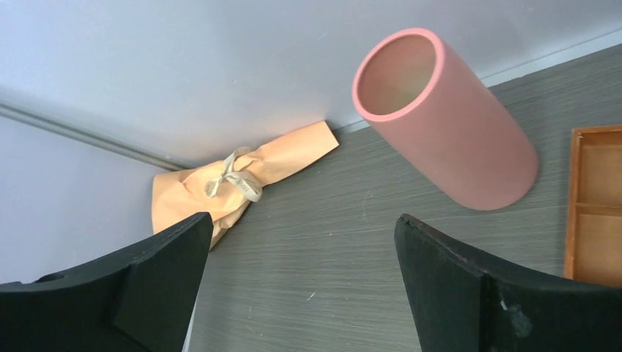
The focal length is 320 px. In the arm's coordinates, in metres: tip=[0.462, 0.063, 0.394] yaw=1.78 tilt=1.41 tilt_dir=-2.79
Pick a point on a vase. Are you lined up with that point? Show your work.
Vase: at (424, 100)
Spot straight below the gripper: (504, 296)
Gap right in the image ≈ 0.037 m (measured parallel to the ground, though from here the point appears left of the landing spot)
Gap up in the image ≈ 0.114 m
Image right, in the arm's axes = (cos(yaw), sin(yaw)) = (cos(1.78), sin(1.78)) = (-0.208, 0.978)
Image up, in the arm's axes = (-sin(yaw), cos(yaw)) = (-0.978, -0.208)
Move = gap right × image right + gap up × image up = 0.037 × (-0.208, 0.978) + 0.114 × (-0.978, -0.208) = (-0.119, 0.012) m
Goal = tip + move = (0.462, 0.063) + (-0.119, 0.012) = (0.343, 0.075) m
Length of the move = √((-0.119)² + 0.012²) = 0.120 m
Lined up (within 0.02 m)? 0.120 ≥ 0.02, so no
